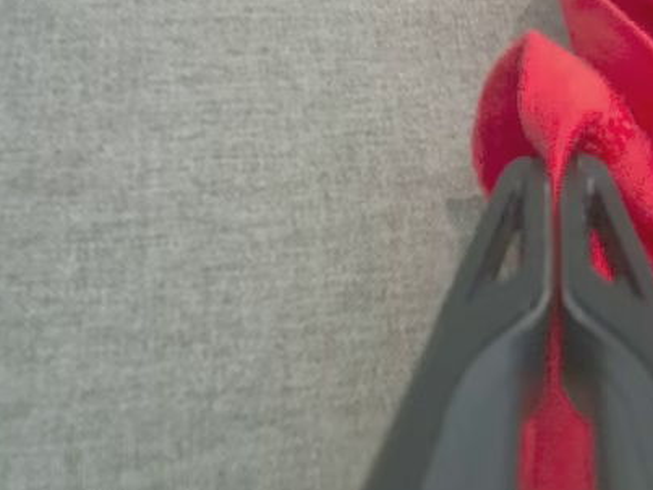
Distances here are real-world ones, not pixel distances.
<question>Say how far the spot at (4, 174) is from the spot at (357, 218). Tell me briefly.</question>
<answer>Roughly 53 mm in a straight line.</answer>
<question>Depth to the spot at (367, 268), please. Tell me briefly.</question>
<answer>Around 128 mm.</answer>
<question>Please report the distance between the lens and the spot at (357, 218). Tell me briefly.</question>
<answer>Its depth is about 132 mm.</answer>
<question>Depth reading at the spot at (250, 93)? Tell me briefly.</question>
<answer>It's about 142 mm away.</answer>
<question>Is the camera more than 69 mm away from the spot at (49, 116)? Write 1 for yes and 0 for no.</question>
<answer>1</answer>
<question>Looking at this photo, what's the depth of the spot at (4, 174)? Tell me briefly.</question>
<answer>Around 134 mm.</answer>
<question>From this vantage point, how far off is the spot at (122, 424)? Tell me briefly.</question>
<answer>119 mm from the camera.</answer>
